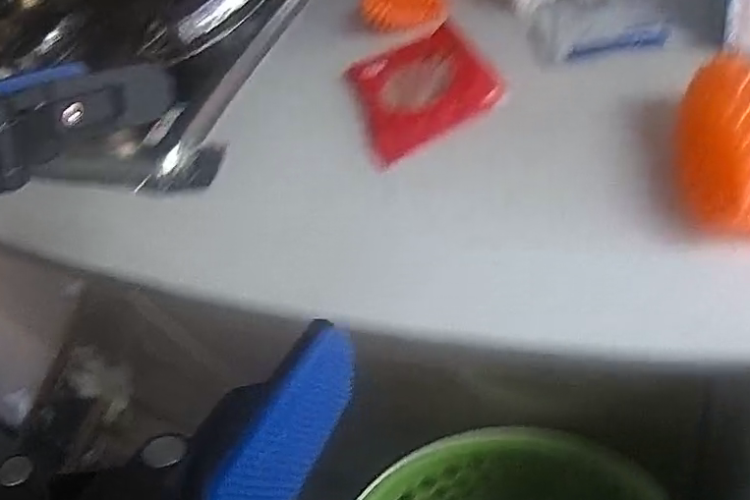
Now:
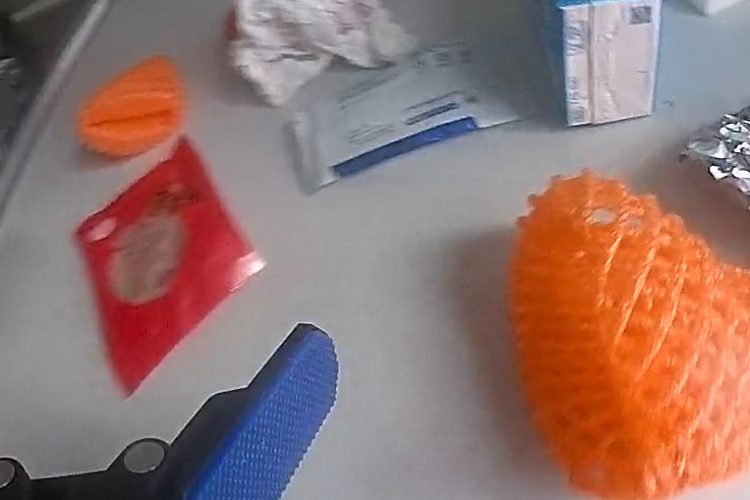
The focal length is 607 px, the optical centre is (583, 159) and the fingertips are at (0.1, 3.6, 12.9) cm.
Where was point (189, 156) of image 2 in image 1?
[452, 32]
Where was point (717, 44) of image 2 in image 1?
out of view
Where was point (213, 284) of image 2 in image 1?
[469, 106]
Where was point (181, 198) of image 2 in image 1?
[448, 54]
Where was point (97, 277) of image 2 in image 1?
[367, 98]
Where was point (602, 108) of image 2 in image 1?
[748, 37]
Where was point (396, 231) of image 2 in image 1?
[605, 92]
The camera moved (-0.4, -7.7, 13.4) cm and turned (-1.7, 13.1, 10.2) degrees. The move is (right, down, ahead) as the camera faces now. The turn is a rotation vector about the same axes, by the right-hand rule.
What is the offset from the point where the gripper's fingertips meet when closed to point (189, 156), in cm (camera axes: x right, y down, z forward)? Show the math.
Match in image 1: (452, 32)
Lens distortion: significant, but it mostly cancels in the depth
Corrected for the turn = (452, 32) rotated by (1.7, -13.1, -10.2) degrees = (271, 42)
Parallax in y = 42 - 156 = -114 px
Pixels from centre = 42 - 159 = -117 px
Depth = (focal length × move down - pixels from centre × move ahead) / parallax = (607 × (-7.7) - (-117) × 13.4) / (-114) = (-4673.9 - (-1567.8)) / (-114) = -3106.1 / (-114) = 27.2 cm
Right of the camera ≈ -20.9 cm
Down from the camera ≈ -0.2 cm
From the fingertips = (right, down, depth) - fingertips = (-20.9, -0.2, 27.2) - (0.1, 3.6, 12.9) = (-21.0, -3.8, 14.3) cm
Is that point where the fingertips would close? no
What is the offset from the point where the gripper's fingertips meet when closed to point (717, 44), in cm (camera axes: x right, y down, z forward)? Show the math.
Match in image 1: out of view, so can't triangulate
Depth by eye ≈ 29.0 cm
Right of the camera ≈ 6.6 cm
Down from the camera ≈ -5.7 cm
From the fingertips = (right, down, depth) - fingertips = (6.6, -5.7, 29.0) - (0.1, 3.6, 12.9) = (6.5, -9.3, 16.1) cm
Is that point where the fingertips would close? no
